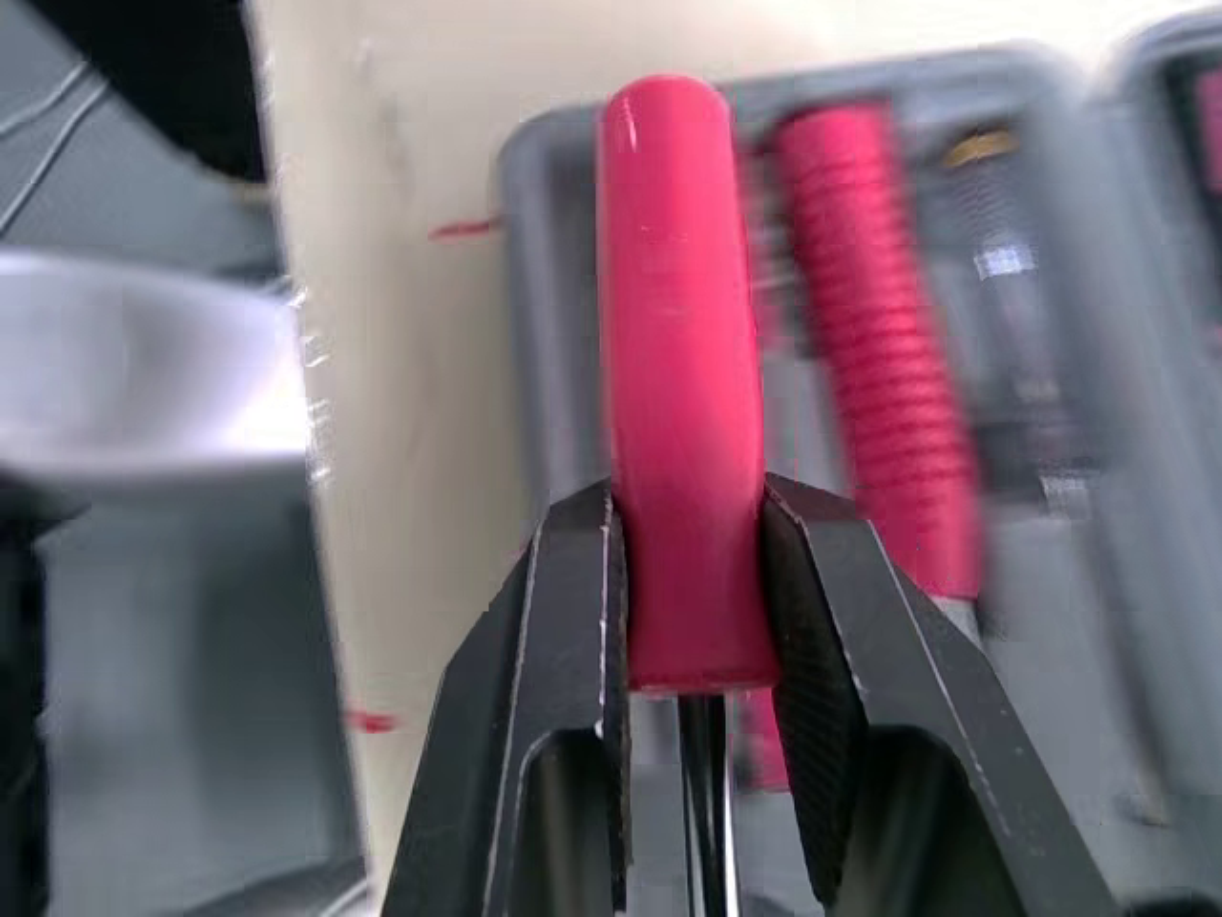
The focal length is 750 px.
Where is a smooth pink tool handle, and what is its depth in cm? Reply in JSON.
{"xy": [671, 289], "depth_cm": 9.3}
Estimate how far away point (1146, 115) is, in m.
0.143
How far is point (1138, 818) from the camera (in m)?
0.125
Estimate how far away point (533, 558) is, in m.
0.074
